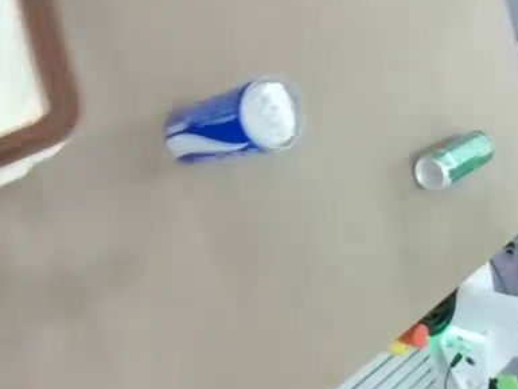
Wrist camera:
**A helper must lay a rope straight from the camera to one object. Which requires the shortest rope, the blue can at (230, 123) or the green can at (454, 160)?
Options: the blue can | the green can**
the blue can

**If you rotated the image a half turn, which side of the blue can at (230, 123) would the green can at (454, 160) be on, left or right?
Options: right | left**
left

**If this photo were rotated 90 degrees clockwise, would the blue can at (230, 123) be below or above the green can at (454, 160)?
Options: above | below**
above

